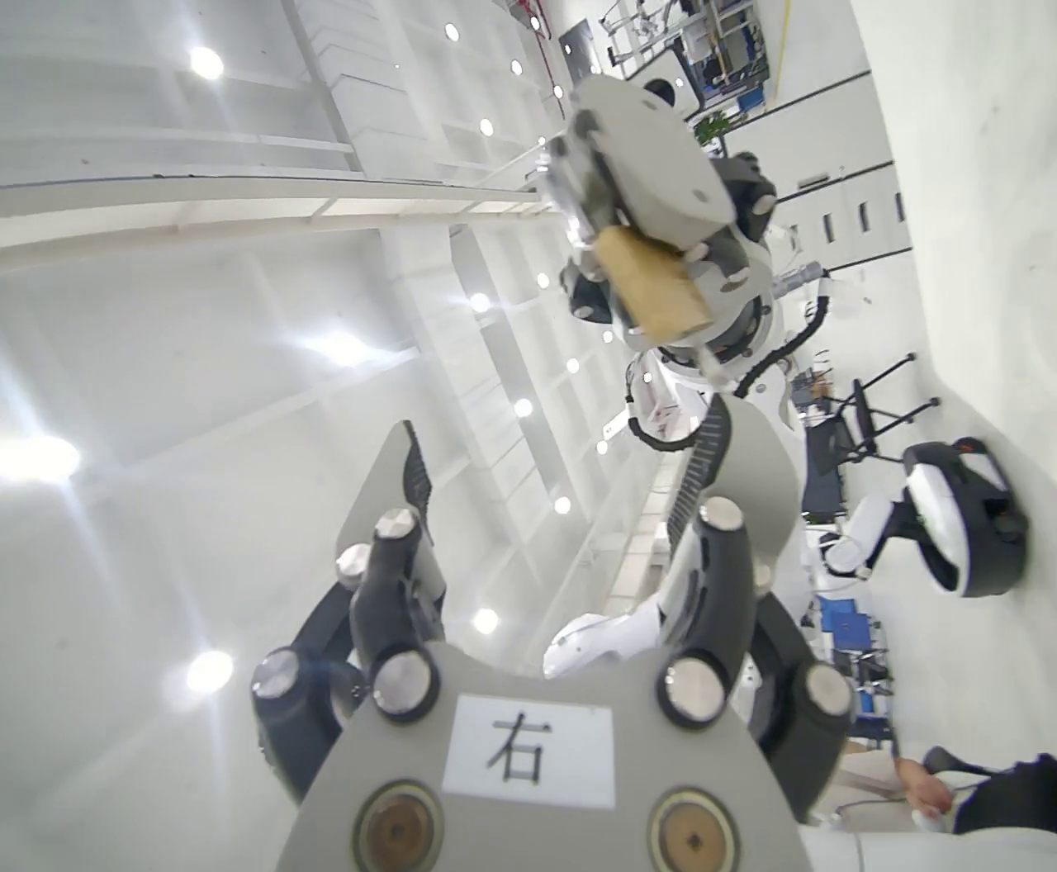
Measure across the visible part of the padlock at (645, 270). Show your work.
Physical span ≈ 3.5 cm
Endpoints: (618, 225), (685, 337)
Apparent span = √((685 - 618)² + (337 - 225)²) = 131 px
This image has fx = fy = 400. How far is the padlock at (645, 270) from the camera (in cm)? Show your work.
Distance from the camera = focal length × physical span / apparent span = 400 × 3.5 / 131 = 10.7 cm
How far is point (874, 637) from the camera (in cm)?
346.9
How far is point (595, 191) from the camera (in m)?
0.10
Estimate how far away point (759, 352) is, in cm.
22.8
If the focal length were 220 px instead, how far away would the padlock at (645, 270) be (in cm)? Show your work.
Distance from the camera = focal length × physical span / apparent span = 220 × 3.5 / 131 = 5.9 cm
